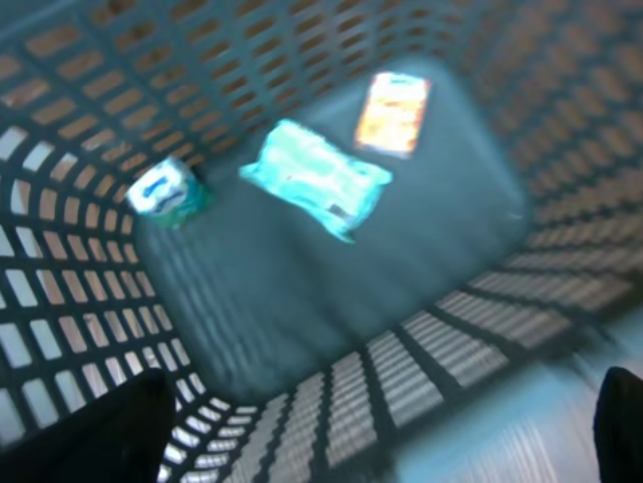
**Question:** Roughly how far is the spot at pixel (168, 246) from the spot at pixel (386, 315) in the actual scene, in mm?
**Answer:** 224 mm

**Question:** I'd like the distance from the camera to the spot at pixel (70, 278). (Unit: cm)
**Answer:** 33.3 cm

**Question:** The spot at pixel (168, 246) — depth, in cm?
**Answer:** 44.2 cm

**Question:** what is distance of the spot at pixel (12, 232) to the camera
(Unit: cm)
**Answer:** 30.1 cm

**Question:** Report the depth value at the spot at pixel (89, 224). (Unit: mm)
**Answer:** 377 mm

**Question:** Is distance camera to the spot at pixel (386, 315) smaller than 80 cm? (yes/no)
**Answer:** yes

